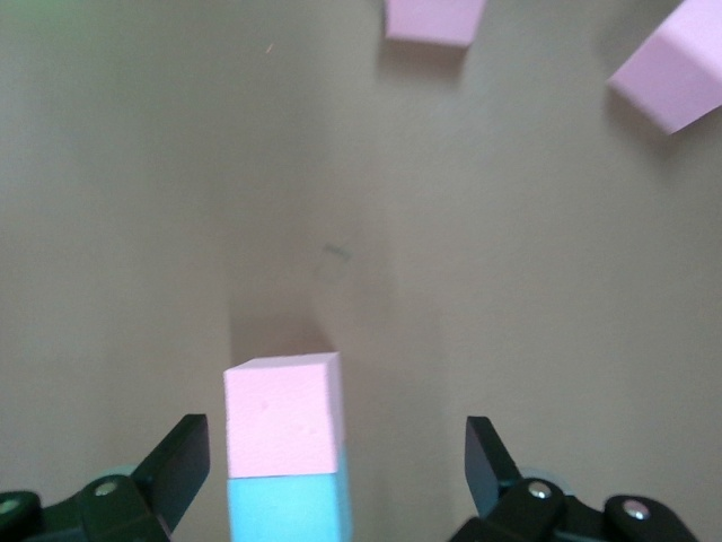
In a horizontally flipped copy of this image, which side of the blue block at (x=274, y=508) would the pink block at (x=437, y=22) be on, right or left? left
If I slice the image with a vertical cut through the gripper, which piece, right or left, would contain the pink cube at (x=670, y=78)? right
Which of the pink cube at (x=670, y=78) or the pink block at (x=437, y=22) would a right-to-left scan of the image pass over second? the pink block
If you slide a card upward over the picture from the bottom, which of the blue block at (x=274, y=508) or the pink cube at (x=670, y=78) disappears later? the pink cube
